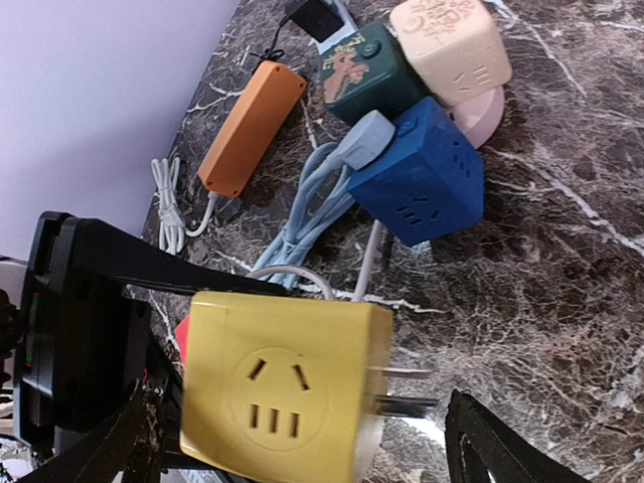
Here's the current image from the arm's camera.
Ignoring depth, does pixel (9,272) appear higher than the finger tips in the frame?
yes

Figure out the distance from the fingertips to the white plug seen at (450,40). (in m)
approximately 0.191 m

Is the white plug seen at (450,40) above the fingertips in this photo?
yes

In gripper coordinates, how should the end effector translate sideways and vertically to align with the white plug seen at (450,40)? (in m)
right: 0.075 m / up: 0.120 m

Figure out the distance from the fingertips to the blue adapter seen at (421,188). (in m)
approximately 0.128 m

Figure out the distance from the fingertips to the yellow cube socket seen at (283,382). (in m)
approximately 0.016 m

